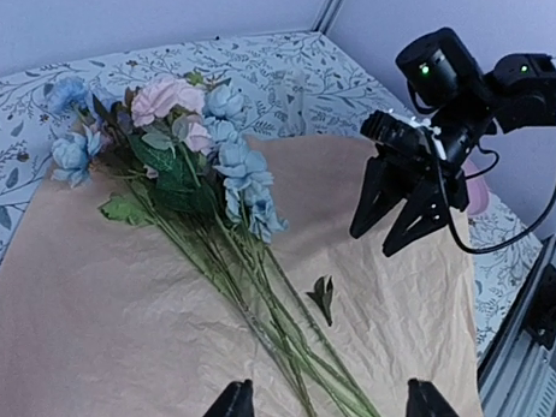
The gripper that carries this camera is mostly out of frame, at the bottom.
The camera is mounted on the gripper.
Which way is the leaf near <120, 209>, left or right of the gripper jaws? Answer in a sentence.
Measured against the claw, the leaf near <120, 209> lies left.
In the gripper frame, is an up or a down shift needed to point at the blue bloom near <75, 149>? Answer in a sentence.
To aim directly at the blue bloom near <75, 149>, the end effector must shift, in its own frame, down.
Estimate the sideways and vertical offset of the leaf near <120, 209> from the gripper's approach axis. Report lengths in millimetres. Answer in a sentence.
The in-plane displacement from the gripper axis to the leaf near <120, 209> amounts to 230 millimetres left and 105 millimetres down.
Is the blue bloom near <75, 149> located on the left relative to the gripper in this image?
Yep
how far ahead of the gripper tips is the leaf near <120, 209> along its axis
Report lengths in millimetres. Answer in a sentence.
In the pointing direction, the distance still to close between the jaws and the leaf near <120, 209> is 298 millimetres.
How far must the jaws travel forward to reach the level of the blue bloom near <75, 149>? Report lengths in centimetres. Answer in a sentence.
The remaining forward travel before the fingers are even with the blue bloom near <75, 149> is 26.8 centimetres.
